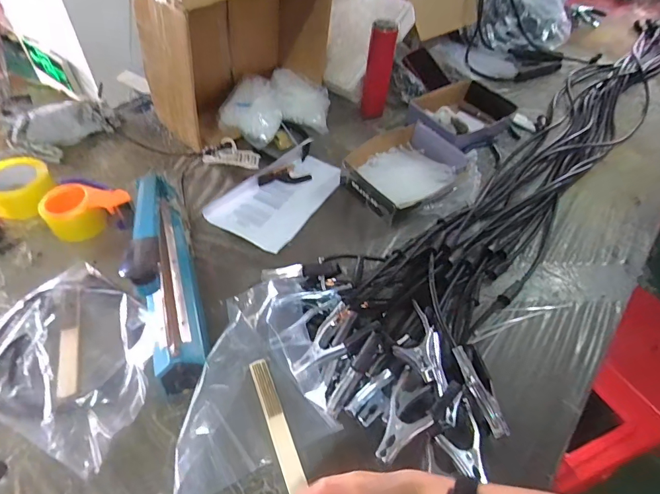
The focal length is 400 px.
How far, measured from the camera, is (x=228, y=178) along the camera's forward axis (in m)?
0.902

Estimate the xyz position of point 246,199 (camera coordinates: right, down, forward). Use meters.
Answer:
(-0.178, -0.102, 0.859)

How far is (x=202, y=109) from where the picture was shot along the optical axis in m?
1.028

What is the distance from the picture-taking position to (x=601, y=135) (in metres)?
1.074

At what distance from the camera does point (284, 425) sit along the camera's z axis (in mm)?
576

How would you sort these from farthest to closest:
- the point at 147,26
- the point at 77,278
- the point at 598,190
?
the point at 598,190, the point at 147,26, the point at 77,278

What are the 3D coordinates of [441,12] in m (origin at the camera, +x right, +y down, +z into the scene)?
(0.372, -0.784, 1.349)

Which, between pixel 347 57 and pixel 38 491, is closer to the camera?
pixel 38 491

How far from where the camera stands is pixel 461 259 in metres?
0.746

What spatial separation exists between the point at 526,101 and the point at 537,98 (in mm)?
38

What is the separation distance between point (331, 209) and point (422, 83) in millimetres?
524

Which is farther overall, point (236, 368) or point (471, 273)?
point (471, 273)

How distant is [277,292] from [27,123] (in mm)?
717

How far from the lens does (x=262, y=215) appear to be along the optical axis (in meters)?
0.836

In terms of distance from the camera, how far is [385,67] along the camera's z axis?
999mm

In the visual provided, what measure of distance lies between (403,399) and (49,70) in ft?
6.401

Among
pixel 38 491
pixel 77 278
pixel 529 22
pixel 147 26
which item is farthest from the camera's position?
pixel 529 22

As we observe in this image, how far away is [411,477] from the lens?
0.407 metres

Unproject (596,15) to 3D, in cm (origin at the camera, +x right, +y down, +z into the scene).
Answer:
(96.4, -83.9, 146.5)

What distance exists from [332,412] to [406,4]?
100.3 cm

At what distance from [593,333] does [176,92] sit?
920 millimetres

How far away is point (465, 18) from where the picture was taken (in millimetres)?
1317

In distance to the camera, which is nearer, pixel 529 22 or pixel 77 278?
pixel 77 278
